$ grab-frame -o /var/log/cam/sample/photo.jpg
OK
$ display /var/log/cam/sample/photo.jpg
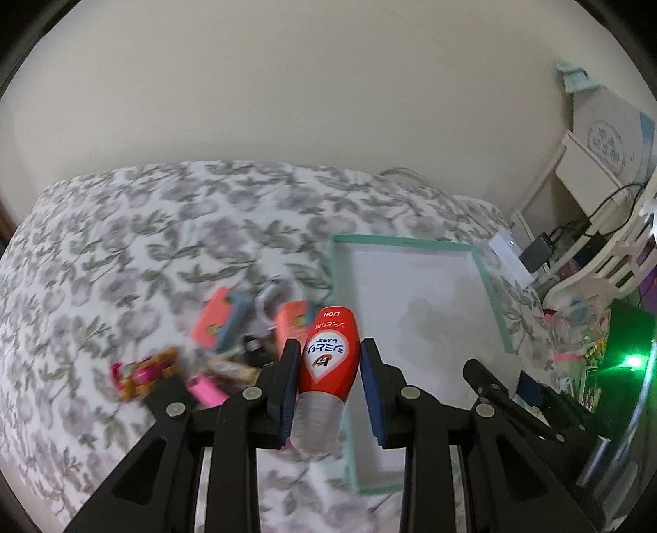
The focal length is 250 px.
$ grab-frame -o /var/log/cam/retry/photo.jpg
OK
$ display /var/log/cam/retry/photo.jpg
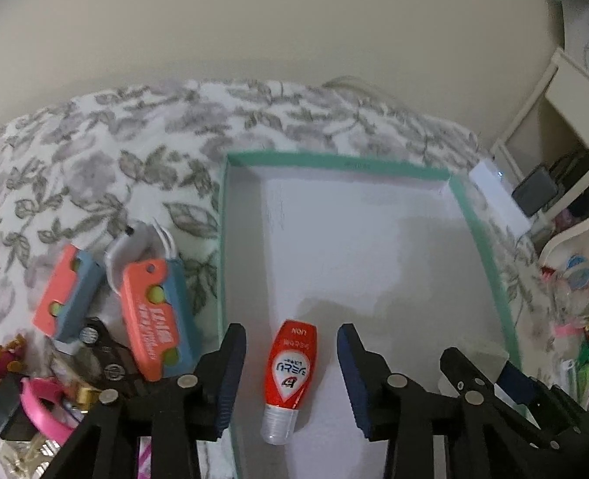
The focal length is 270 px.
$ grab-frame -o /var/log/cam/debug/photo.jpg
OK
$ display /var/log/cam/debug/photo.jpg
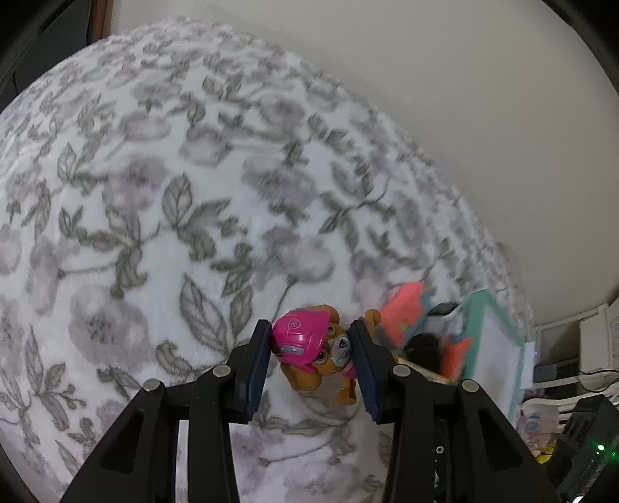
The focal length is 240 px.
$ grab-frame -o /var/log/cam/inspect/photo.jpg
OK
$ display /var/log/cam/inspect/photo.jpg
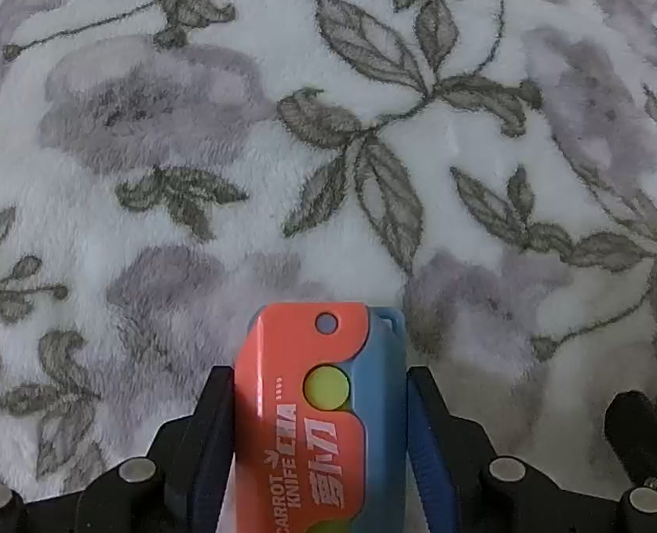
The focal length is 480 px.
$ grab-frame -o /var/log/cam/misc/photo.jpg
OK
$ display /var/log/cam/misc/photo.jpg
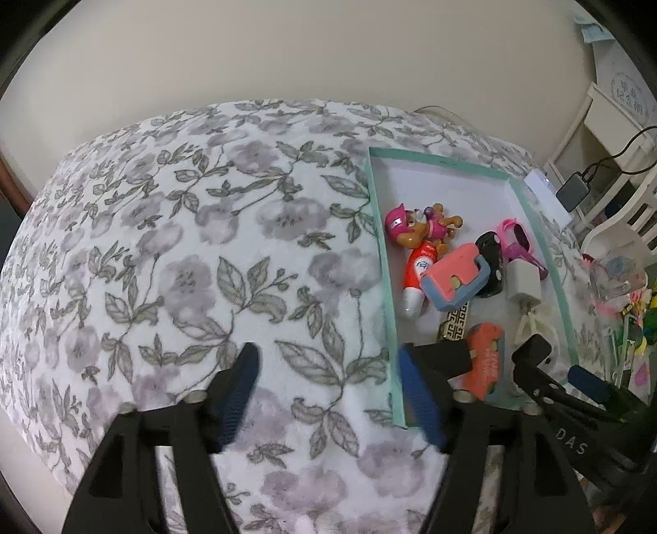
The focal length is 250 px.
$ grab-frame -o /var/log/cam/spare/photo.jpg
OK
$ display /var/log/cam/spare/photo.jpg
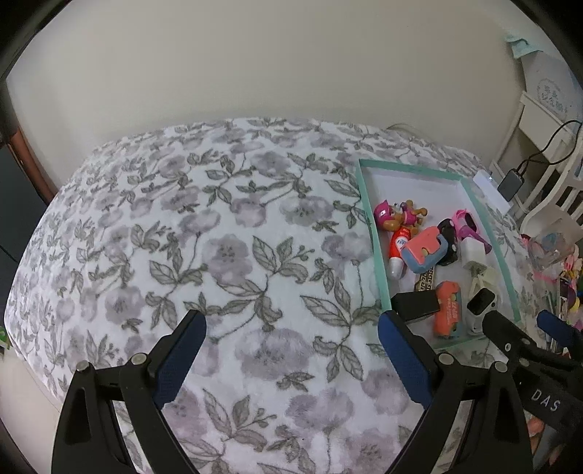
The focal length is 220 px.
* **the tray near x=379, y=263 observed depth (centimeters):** 24.6
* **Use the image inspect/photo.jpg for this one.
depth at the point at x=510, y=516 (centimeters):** 6.7
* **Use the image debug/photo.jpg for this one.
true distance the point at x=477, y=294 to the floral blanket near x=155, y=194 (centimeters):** 39.8
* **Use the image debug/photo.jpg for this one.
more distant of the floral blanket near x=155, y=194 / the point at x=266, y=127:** point at x=266, y=127
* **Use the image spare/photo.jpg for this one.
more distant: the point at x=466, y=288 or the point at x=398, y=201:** point at x=398, y=201
